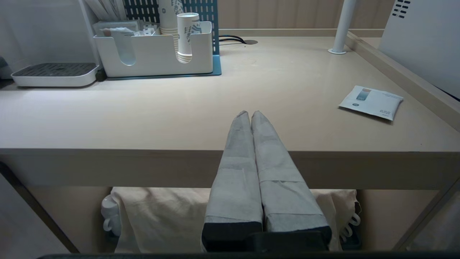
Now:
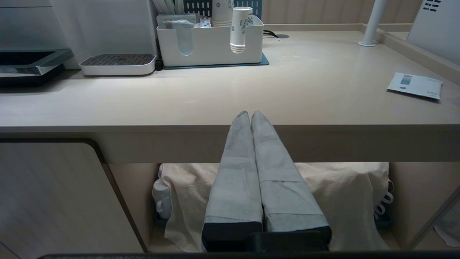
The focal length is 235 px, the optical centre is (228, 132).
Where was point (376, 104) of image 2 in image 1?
[319, 125]
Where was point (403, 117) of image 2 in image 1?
[344, 141]
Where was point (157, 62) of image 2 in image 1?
[98, 73]
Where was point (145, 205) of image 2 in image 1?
[92, 223]
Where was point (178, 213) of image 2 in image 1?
[129, 232]
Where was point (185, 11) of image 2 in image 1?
[129, 17]
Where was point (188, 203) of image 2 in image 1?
[139, 221]
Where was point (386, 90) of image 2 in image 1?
[338, 108]
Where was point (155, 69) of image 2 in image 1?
[96, 80]
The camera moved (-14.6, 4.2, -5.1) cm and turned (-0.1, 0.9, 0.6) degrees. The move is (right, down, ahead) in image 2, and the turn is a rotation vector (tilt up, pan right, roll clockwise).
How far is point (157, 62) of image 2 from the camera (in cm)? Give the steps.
Same point in image 1: (98, 73)
Lens distortion: small
Without the rotation = (98, 73) rotated by (0.1, -0.9, -0.6) degrees = (92, 73)
Shift in x = 92 - 157 = -65 px
Pixels from centre = 92 - 228 = -136 px
Depth = (focal length × move right - pixels from centre × move ahead) / shift = (235 × (-14.6) - (-136) × (-5.1)) / (-65) = (-3431 - 693.6) / (-65) = -4124.6 / (-65) = 63.5 cm
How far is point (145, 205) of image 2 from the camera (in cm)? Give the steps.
Same point in image 1: (92, 223)
Lens distortion: small
Without the rotation = (92, 223) rotated by (0.1, -0.9, -0.6) degrees = (88, 225)
Shift in x = 88 - 145 = -57 px
Pixels from centre = 88 - 228 = -140 px
Depth = (focal length × move right - pixels from centre × move ahead) / shift = (235 × (-14.6) - (-140) × (-5.1)) / (-57) = (-3431 - 714) / (-57) = -4145 / (-57) = 72.7 cm
